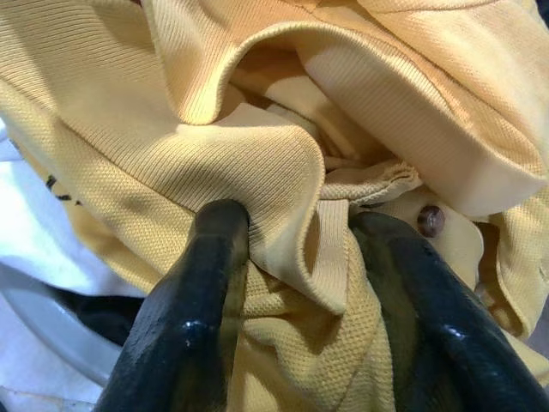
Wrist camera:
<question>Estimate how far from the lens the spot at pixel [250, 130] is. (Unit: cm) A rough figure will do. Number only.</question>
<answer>10</answer>
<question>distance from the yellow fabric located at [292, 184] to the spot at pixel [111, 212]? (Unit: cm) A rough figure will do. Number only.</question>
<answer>6</answer>
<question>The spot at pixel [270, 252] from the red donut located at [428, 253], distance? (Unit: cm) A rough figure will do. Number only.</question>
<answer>Red donut not found.</answer>
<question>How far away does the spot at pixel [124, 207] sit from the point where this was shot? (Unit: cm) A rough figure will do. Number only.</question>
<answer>11</answer>
